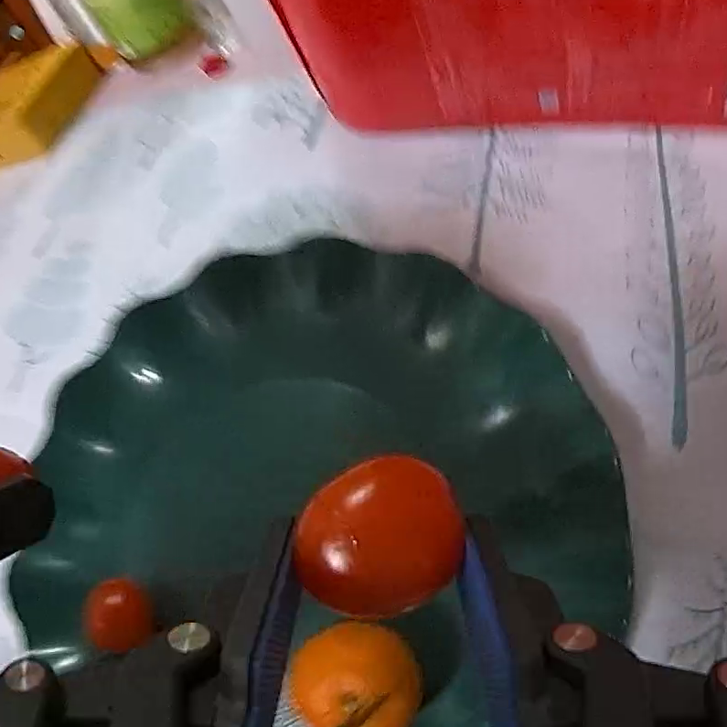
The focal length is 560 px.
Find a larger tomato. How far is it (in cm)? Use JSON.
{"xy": [379, 538], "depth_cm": 10.4}
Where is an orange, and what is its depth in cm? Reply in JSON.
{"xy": [354, 678], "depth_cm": 13.9}
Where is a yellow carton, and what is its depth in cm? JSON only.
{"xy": [8, 116], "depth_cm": 32.9}
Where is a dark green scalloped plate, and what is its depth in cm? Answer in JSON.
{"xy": [241, 389], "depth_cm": 22.3}
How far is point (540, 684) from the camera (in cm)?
7.2
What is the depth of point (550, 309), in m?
0.21
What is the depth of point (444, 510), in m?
0.11
